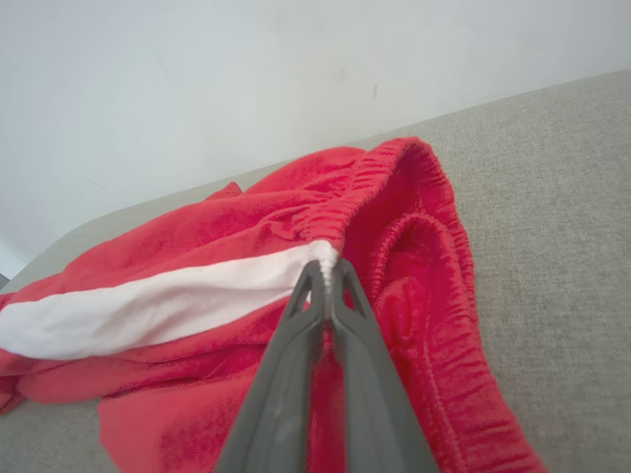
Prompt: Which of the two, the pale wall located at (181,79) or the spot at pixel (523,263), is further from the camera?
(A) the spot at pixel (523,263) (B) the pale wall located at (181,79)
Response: (B)

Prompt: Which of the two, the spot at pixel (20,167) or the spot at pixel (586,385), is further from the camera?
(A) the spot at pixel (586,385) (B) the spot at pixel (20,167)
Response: (B)

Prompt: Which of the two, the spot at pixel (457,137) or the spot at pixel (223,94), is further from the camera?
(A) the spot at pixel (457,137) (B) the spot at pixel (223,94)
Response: (B)

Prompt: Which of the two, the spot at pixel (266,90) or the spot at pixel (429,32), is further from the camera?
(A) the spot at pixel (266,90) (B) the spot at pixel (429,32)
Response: (A)

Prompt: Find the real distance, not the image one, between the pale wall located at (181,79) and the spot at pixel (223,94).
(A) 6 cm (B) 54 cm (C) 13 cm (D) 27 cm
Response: (A)

